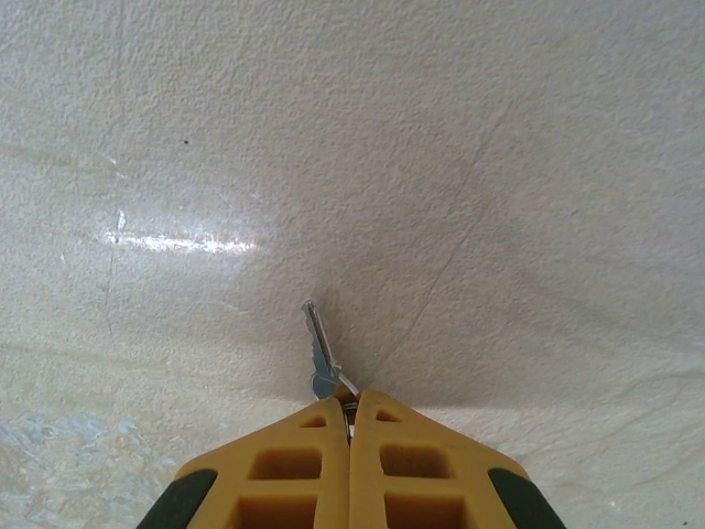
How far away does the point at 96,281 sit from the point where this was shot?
In this image, the depth of the point at 96,281 is roughly 88mm.

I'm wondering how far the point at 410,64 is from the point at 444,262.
The real-world distance between the point at 444,262 and the point at 410,64 is approximately 34mm.

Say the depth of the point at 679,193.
In this image, the depth of the point at 679,193 is roughly 70mm.

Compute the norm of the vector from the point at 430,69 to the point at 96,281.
The direct distance between the point at 430,69 and the point at 96,281 works out to 75mm.

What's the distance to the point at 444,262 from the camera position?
Seen from the camera, the point at 444,262 lies at a depth of 80mm.

